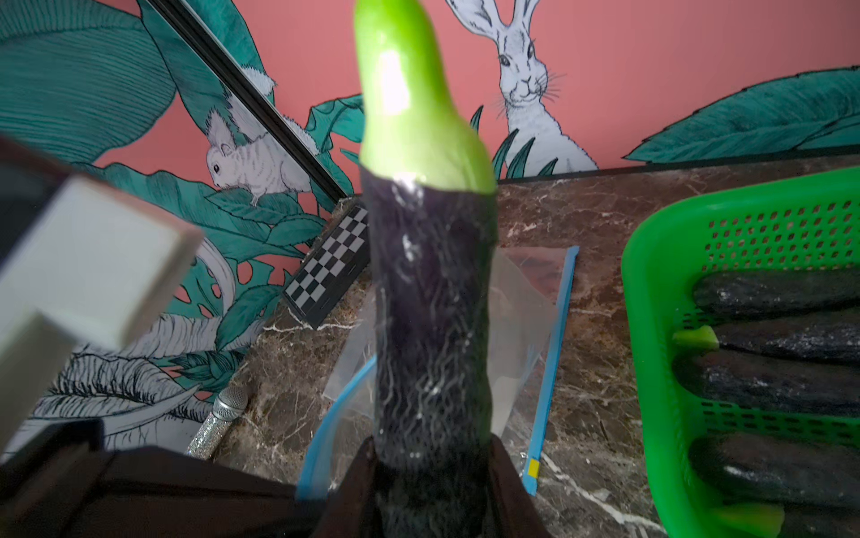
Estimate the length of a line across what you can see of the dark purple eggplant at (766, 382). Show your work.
Physical size ≈ 3.6 cm
Opposite edges: (763, 409), (770, 358)
Size in pixels = √((770 - 763)² + (409 - 358)²) = 51 px
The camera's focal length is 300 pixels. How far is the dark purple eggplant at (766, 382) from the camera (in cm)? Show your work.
Distance = focal length · physical size / size in pixels = 300 · 3.6 / 51 = 21.2 cm
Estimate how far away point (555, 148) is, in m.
0.466
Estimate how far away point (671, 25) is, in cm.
30.8
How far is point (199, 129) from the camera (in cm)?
57.5
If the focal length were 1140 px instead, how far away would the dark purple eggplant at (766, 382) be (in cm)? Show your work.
Distance = focal length · physical size / size in pixels = 1140 · 3.6 / 51 = 80.5 cm
